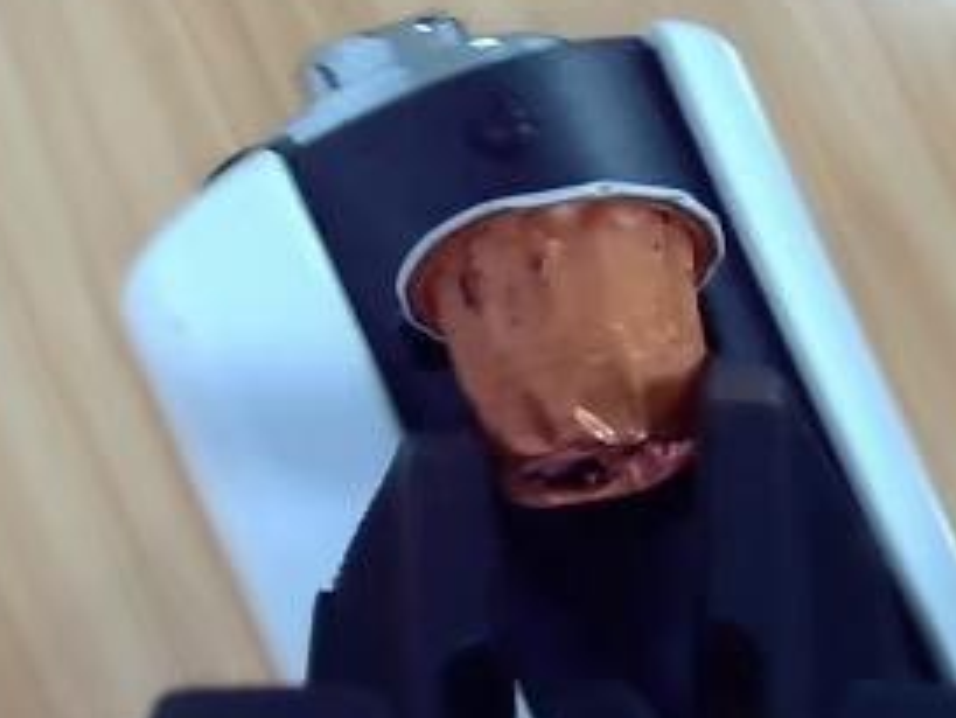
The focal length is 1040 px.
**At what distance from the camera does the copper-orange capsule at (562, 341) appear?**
The copper-orange capsule at (562, 341) appears at a camera distance of 10.9 cm.

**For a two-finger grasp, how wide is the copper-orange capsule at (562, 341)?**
The physical width of the copper-orange capsule at (562, 341) comes out to 2.8 cm.

